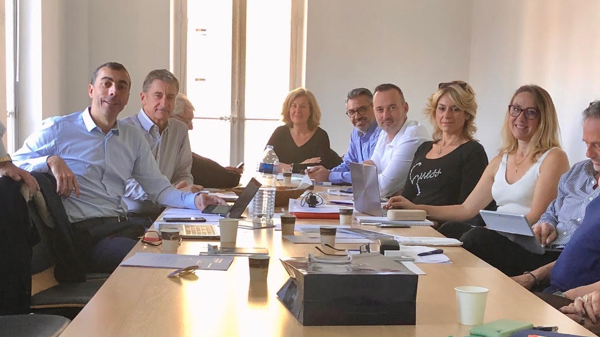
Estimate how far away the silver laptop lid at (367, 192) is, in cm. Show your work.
Edge pixels: (365, 162), (370, 215)
True span ≈ 25.4 cm
Span in the image = √((370 − 365)² + (215 − 162)²) = 53 px
Focal length ≈ 890 px
Distance from the camera = focal length × true span ÷ span in the image = 890 × 25.4 ÷ 53 = 426.5 cm
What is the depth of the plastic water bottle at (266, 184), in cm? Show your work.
Edge pixels: (270, 145), (260, 221)
True span ≈ 33.6 cm
Span in the image = √((270 − 260)² + (221 − 145)²) = 77 px
Distance from the camera = focal length × true span ÷ span in the image = 890 × 33.6 ÷ 77 = 388.4 cm
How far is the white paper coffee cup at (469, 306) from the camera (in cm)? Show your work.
Edge pixels: (472, 285), (472, 327)
True span ≈ 9.1 cm
Span in the image = 327 − 285 = 42 px
Distance from the camera = focal length × true span ÷ span in the image = 890 × 9.1 ÷ 42 = 192.8 cm
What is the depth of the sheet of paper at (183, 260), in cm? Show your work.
Edge pixels: (125, 259), (231, 263)
True span ≈ 32.7 cm
Span in the image = √((231 − 125)² + (263 − 259)²) = 106 px
Distance from the camera = focal length × true span ÷ span in the image = 890 × 32.7 ÷ 106 = 274.6 cm
